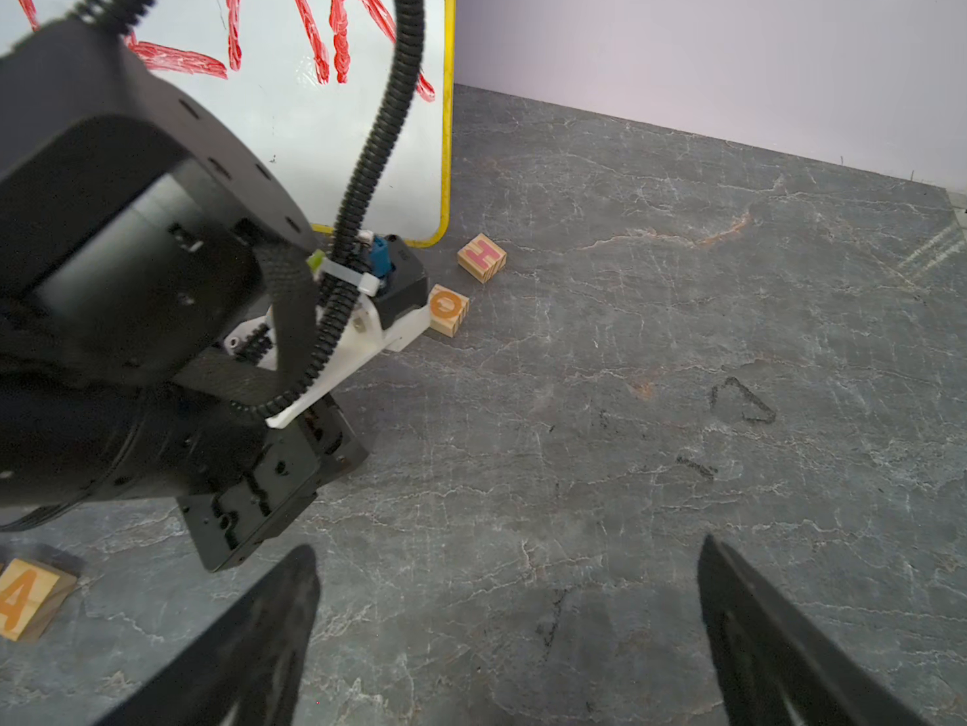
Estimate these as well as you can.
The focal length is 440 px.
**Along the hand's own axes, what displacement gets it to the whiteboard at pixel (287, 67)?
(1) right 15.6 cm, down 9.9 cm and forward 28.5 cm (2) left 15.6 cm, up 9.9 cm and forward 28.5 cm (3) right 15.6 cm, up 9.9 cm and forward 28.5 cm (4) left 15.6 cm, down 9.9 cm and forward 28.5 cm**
(2) left 15.6 cm, up 9.9 cm and forward 28.5 cm

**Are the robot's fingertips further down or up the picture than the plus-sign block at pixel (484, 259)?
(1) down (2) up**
(1) down

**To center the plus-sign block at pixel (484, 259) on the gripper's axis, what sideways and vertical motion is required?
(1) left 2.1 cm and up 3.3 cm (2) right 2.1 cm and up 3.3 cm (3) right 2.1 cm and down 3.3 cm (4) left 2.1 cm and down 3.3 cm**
(4) left 2.1 cm and down 3.3 cm

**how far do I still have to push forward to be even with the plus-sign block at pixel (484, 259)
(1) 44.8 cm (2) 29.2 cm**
(2) 29.2 cm

